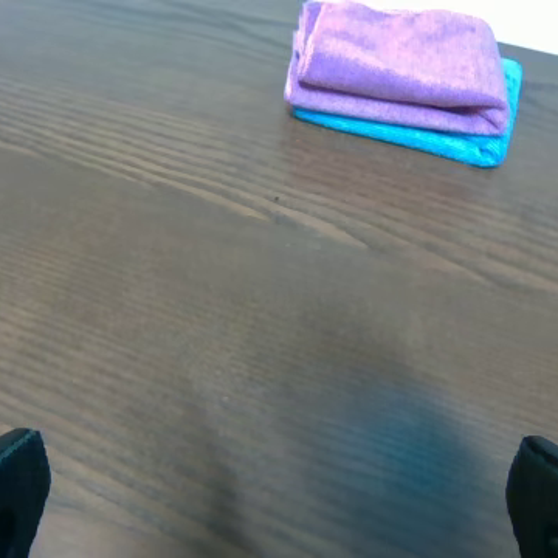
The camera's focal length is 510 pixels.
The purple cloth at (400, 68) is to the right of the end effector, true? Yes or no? yes
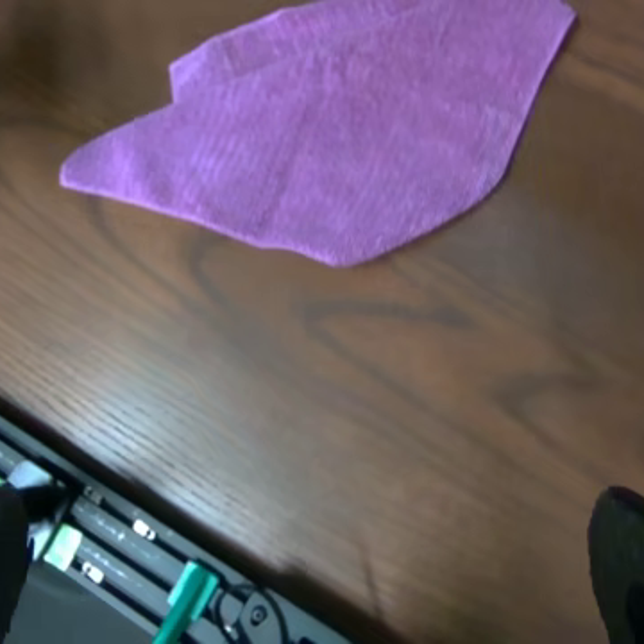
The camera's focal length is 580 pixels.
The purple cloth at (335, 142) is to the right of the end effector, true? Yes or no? yes
